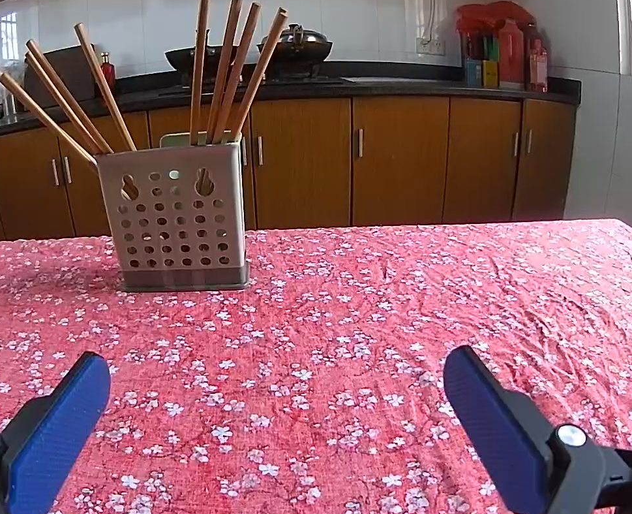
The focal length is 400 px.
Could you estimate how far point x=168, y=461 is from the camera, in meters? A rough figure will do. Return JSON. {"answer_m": 0.21}
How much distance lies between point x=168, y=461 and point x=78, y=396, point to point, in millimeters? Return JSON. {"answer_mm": 154}
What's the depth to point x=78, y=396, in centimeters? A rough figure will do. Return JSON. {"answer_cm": 9}
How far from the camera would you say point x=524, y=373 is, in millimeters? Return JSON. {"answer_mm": 276}
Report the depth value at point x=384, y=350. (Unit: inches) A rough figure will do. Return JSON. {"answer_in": 12}
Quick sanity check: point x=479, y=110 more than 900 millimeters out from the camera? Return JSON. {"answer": true}
